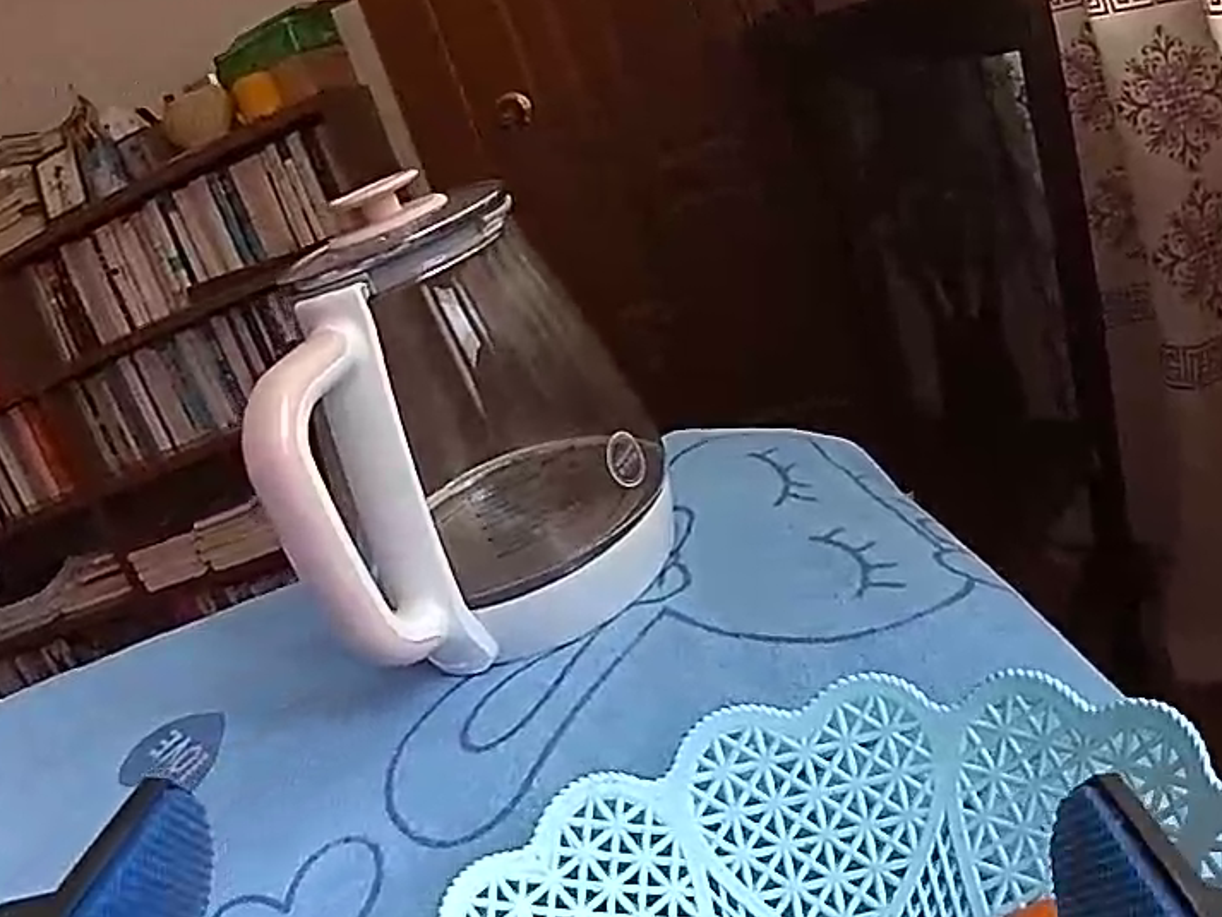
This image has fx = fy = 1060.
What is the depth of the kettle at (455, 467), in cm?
44.8
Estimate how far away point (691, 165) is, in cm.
195.2
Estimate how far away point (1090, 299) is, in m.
1.059
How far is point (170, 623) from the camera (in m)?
2.107
